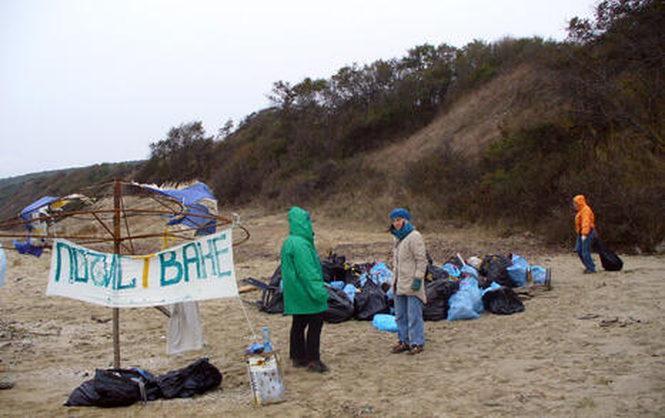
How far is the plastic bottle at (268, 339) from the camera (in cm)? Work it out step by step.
Edge pixels: (265, 326), (268, 352)
Actual size: about 25.3 cm
Apparent size = sqrt((268 - 265)^2 + (352 - 326)^2) = 26 px
Focal length: about 500 px
Distance from the camera = focal length * actual size / apparent size = 500 * 25.3 / 26 = 486.5 cm
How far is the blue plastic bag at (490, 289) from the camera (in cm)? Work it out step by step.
Edge pixels: (481, 294), (501, 285)
Actual size: about 35.1 cm
Apparent size = sqrt((501 - 481)^2 + (294 - 285)^2) = 22 px
Distance from the camera = focal length * actual size / apparent size = 500 * 35.1 / 22 = 797.7 cm
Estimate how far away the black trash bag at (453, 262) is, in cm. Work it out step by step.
Edge pixels: (446, 261), (463, 265)
Actual size: about 34.4 cm
Apparent size = sqrt((463 - 446)^2 + (265 - 261)^2) = 17 px
Distance from the camera = focal length * actual size / apparent size = 500 * 34.4 / 17 = 1011.8 cm
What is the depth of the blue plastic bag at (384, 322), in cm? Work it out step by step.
Edge pixels: (372, 322), (396, 322)
Actual size: about 35.6 cm
Apparent size = 396 - 372 = 24 px
Distance from the camera = focal length * actual size / apparent size = 500 * 35.6 / 24 = 741.7 cm
